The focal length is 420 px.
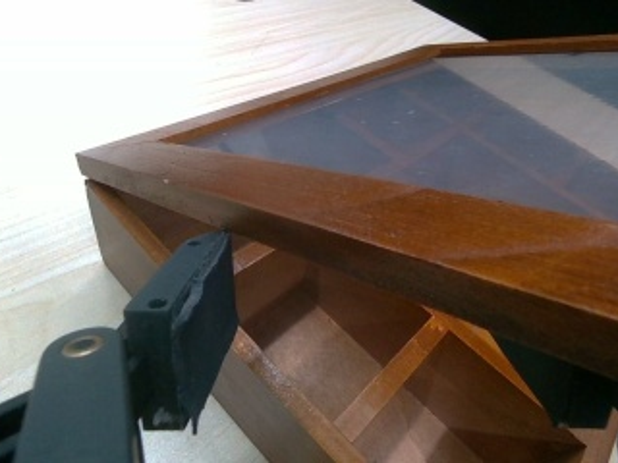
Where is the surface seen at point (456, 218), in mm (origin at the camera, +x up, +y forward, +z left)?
(2, 73, -26)

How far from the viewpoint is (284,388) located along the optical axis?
0.122 meters

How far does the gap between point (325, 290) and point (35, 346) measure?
0.121 meters

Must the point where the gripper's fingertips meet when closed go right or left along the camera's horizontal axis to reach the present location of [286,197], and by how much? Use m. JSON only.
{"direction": "left", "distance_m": 0.017}

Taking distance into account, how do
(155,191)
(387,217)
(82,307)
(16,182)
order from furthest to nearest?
(16,182)
(82,307)
(155,191)
(387,217)

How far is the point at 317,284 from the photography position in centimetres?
19.8

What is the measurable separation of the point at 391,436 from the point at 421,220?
125 millimetres

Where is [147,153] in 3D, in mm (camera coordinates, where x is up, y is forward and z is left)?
(28, 150, 57)

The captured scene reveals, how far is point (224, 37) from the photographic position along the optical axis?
1.253 ft

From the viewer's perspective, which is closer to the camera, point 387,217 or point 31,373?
point 387,217

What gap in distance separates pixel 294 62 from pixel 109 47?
151 millimetres

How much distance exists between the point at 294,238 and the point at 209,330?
0.082ft

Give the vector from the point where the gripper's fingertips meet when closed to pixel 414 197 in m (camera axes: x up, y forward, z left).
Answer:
(0.014, -0.030, -0.009)

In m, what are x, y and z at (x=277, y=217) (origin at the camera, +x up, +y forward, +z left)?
(0.003, 0.087, 0.007)

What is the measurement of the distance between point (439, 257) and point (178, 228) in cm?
12.5

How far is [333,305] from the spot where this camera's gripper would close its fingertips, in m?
0.087

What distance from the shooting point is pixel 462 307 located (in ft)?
0.207

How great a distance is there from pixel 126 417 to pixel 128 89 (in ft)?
0.955

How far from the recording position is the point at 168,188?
4.75 inches

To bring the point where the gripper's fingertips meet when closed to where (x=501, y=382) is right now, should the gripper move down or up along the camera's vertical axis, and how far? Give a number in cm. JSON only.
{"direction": "down", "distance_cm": 4.5}

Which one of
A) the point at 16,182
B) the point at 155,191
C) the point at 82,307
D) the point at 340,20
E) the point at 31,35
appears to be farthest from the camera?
the point at 340,20

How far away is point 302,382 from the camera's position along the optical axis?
0.176 m

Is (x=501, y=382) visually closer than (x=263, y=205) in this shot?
No

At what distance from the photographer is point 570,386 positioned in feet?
0.210

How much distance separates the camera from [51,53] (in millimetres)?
307

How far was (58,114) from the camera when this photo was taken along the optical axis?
0.263 metres

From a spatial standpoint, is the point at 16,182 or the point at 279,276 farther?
the point at 16,182
